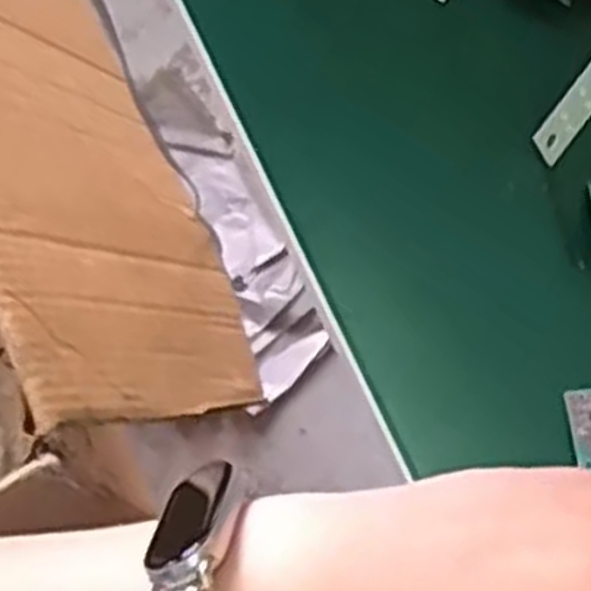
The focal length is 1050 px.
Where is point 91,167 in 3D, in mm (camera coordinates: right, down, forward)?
(-132, -84, 703)

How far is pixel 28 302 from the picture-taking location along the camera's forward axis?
22.04 inches

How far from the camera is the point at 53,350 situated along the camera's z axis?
21.98 inches

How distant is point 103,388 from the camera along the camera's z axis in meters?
0.59

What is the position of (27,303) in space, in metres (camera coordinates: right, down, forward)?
(-0.137, 0.004, 0.558)

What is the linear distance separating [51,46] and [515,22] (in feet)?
1.59

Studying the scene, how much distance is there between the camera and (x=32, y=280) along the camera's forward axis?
1.878 feet

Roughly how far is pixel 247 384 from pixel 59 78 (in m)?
0.25

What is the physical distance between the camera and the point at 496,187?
32.8 centimetres

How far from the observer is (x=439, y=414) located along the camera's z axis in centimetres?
30.6

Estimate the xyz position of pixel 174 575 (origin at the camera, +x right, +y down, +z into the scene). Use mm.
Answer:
(-30, 70, 265)

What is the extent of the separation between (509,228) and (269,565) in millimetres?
129

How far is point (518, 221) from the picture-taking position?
325 mm

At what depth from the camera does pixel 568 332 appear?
0.31 meters

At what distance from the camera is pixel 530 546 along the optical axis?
257 millimetres
